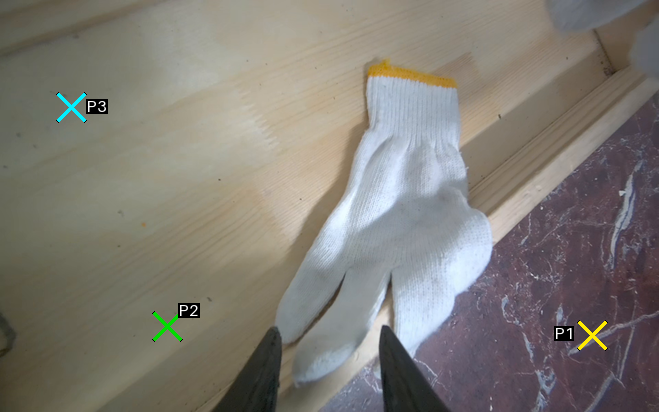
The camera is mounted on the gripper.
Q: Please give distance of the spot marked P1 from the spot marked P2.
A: 35.3 centimetres
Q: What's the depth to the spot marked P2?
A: 13.0 centimetres
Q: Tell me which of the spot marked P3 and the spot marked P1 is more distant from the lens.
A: the spot marked P1
